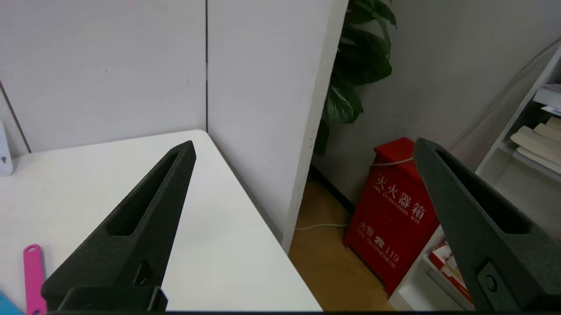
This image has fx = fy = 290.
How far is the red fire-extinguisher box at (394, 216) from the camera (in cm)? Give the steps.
True size ≈ 35.0 cm
Edge pixels: (357, 203), (435, 231)
Size in the image = √((435 - 357)² + (231 - 203)²) = 83 px
Distance = focal length × true size / size in the image = 290 × 35.0 / 83 = 122.3 cm
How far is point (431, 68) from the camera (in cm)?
105.4
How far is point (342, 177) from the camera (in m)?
1.616
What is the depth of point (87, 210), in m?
0.525
